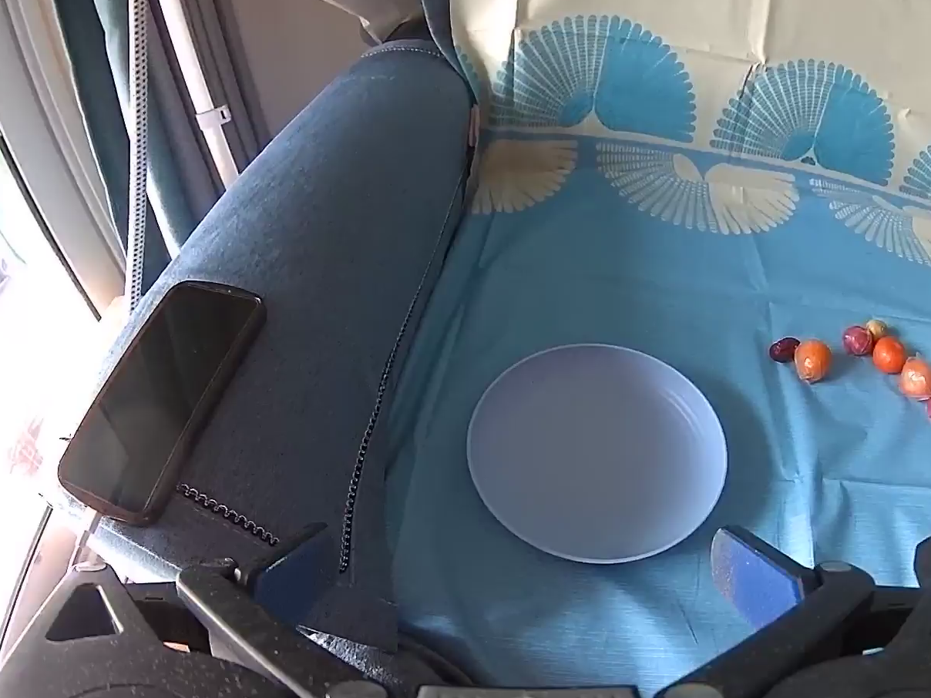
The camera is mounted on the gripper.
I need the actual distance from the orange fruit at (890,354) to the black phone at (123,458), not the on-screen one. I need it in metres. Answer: 0.617 m
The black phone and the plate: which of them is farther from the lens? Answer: the plate
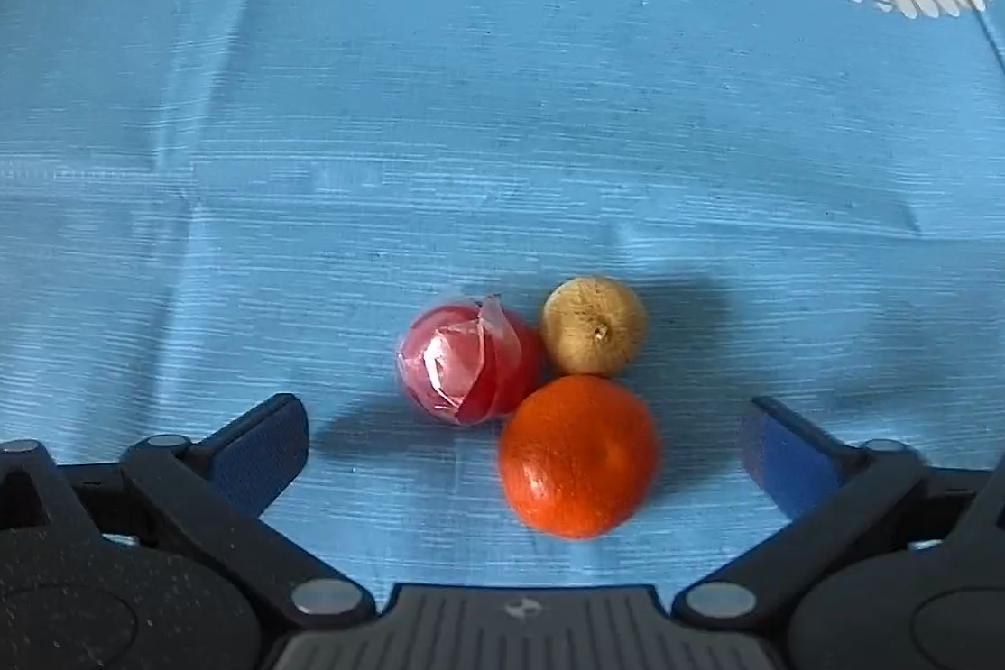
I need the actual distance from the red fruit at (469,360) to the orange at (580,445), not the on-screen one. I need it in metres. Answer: 0.031 m
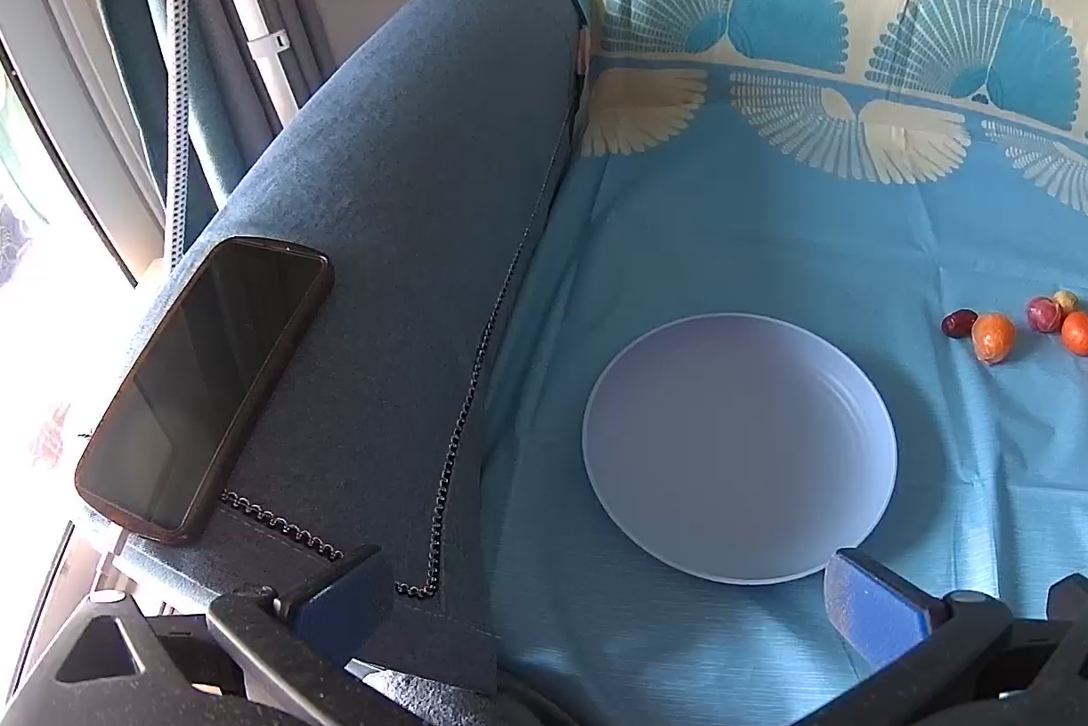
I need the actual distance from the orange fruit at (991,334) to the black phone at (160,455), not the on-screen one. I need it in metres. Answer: 0.526 m
